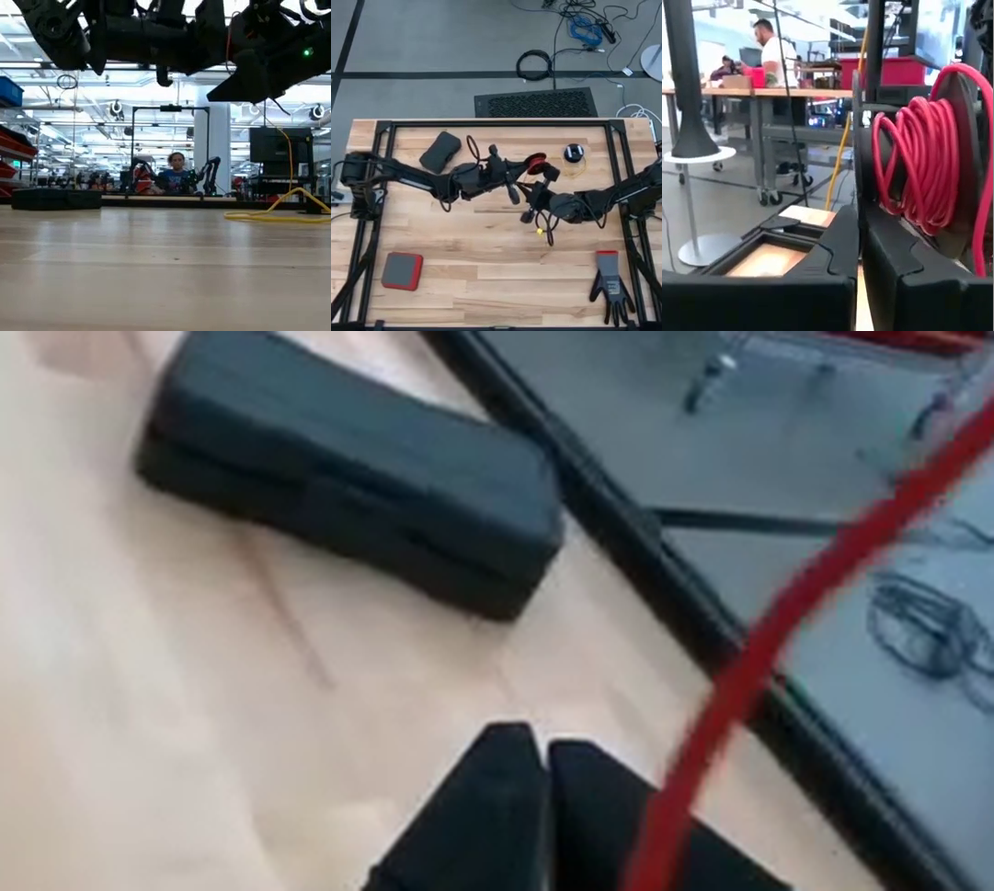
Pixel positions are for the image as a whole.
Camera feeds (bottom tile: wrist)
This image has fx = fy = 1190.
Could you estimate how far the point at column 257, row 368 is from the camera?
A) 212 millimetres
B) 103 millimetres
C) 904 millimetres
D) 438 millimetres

D) 438 millimetres

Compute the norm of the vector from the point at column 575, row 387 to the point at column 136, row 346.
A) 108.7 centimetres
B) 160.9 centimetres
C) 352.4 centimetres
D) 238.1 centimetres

D) 238.1 centimetres

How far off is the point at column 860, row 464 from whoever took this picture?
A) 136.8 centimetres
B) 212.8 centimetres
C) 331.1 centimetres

C) 331.1 centimetres

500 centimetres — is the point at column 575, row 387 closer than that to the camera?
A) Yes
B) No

A) Yes

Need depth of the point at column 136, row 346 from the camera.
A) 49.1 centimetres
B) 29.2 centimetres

A) 49.1 centimetres

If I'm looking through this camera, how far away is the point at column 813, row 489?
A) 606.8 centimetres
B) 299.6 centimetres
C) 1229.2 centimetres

B) 299.6 centimetres

